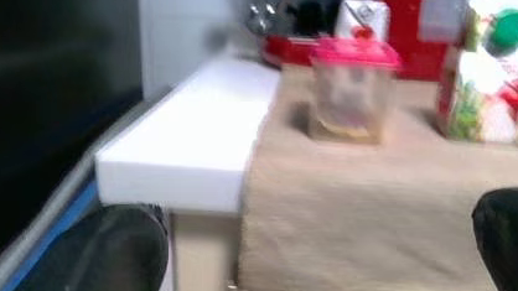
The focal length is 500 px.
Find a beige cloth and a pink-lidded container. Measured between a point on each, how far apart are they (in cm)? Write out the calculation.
Beige cloth: at (350, 223), depth: about 31.2 cm
Pink-lidded container: at (353, 68), depth: about 34.1 cm
Offset across the image: about 10.2 cm
Depth offset = 34.1 - 31.2 = 2.9 cm
Distance = sqrt(offset across the image^2 + depth offset^2) = sqrt(10.2^2 + 2.9^2) = 10.6 cm
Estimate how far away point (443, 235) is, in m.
0.31
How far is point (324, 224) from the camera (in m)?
0.31
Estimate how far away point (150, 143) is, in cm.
34.9
